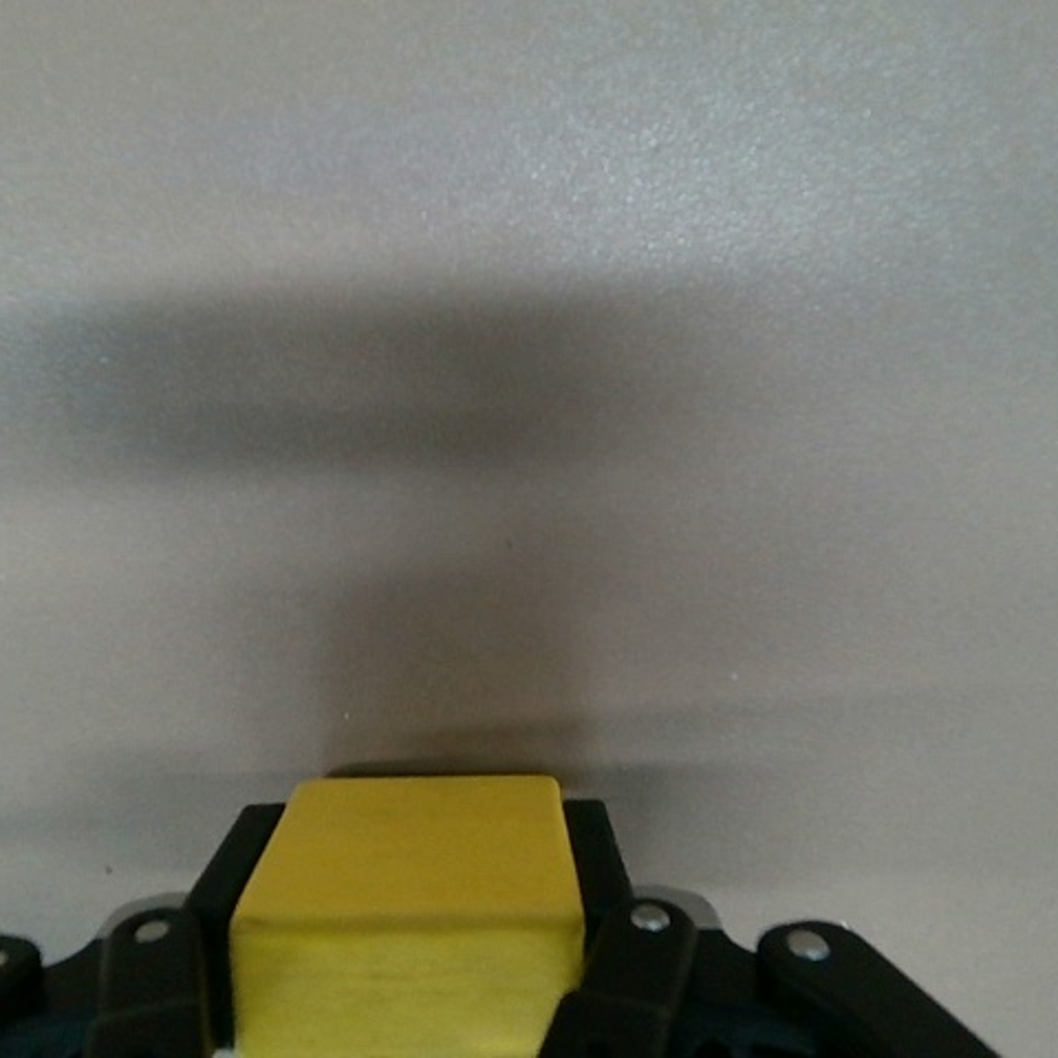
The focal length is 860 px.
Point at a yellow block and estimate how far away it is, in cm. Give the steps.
Pixel: (404, 913)
Opposite edges: (232, 916), (583, 916)
Size in pixels = 583 − 232 = 351 px
Actual size ≈ 4.6 cm
Depth = focal length × actual size / size in pixels = 860 × 4.6 / 351 = 11.3 cm
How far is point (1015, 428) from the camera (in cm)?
13.8
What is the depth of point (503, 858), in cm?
12.4
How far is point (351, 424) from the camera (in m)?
0.15
